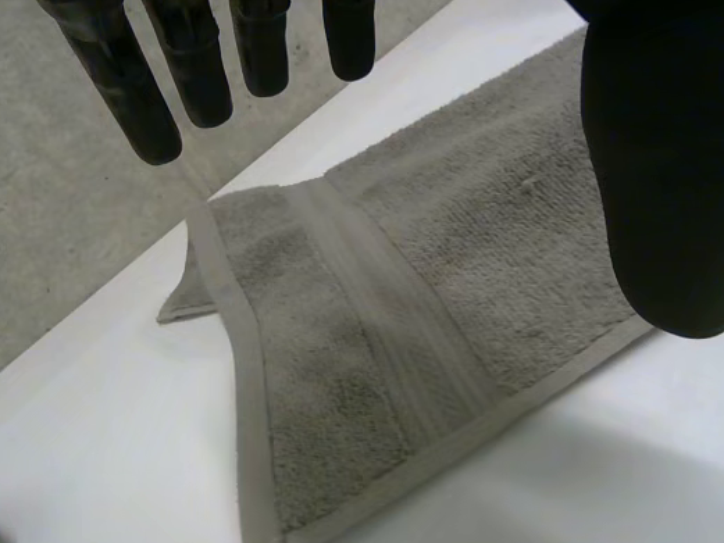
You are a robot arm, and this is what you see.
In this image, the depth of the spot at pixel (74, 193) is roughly 57.5 cm.
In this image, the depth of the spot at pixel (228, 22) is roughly 64.0 cm.
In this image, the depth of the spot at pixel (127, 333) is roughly 42.3 cm.
